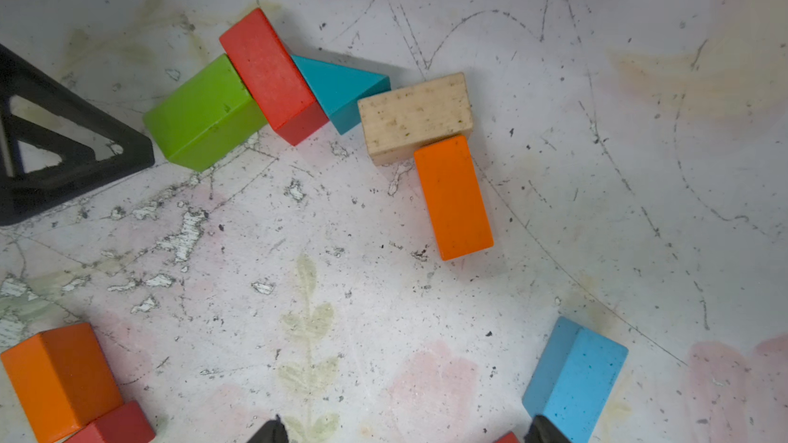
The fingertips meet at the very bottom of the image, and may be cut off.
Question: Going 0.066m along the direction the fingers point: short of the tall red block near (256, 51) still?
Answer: yes

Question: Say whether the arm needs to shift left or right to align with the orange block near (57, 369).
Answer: left

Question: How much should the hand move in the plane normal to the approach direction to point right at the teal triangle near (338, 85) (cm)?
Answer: 3.7cm to the left and 8.8cm up

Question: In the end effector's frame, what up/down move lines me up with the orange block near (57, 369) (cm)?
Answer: 5.4cm down

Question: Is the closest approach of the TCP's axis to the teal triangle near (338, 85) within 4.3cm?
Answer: no

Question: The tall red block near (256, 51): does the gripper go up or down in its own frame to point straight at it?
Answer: up

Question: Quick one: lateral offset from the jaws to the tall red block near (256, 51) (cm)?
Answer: 8.3cm to the left

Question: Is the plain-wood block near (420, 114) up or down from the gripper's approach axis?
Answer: up

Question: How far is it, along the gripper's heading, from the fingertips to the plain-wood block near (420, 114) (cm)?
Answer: 12.6cm

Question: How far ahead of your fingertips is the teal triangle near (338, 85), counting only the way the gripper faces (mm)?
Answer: 134mm

